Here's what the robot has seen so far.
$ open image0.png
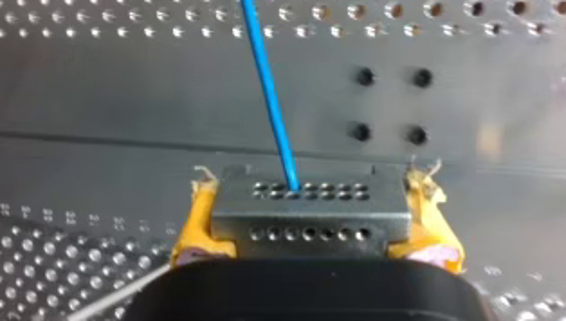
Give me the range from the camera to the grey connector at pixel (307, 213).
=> 0.117 m
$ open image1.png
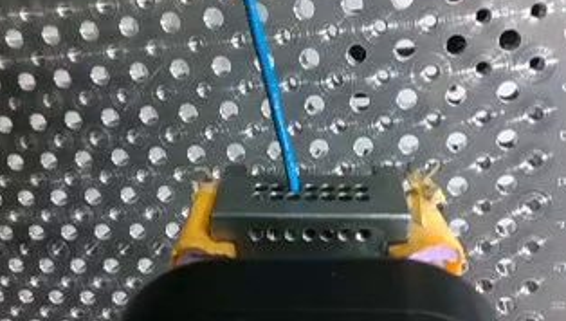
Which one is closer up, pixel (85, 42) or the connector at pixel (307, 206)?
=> The connector at pixel (307, 206)
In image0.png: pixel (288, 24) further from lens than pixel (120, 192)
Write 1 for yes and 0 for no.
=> 0
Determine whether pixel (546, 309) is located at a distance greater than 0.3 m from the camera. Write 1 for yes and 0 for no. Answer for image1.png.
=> 0
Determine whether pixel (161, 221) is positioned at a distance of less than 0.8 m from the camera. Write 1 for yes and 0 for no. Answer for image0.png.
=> 1
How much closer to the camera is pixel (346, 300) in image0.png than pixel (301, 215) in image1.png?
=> 0.038 m
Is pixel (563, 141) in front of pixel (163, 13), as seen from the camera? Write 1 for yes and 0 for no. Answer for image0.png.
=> 1
